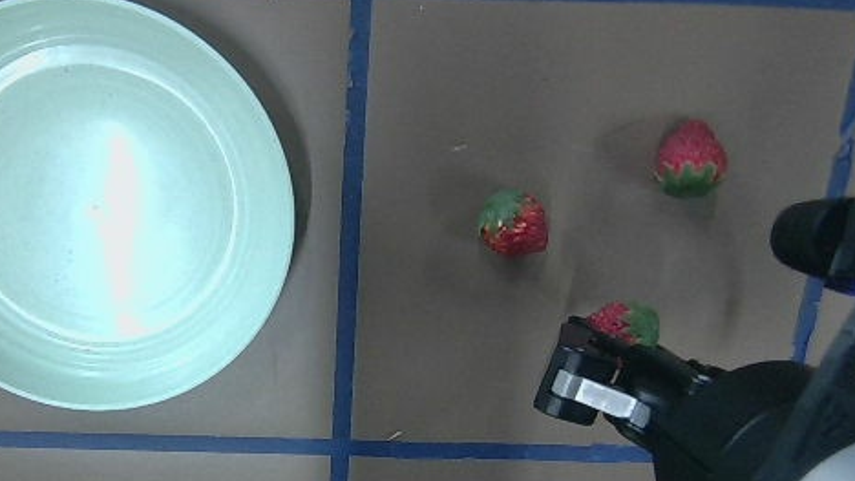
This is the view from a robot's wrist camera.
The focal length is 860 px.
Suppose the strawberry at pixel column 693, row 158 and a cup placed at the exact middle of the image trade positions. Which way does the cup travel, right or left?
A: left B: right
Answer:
B
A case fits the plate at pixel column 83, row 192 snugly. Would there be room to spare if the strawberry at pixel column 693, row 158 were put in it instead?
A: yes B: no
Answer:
A
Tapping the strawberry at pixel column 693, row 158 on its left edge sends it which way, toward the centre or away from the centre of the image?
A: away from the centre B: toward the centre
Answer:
A
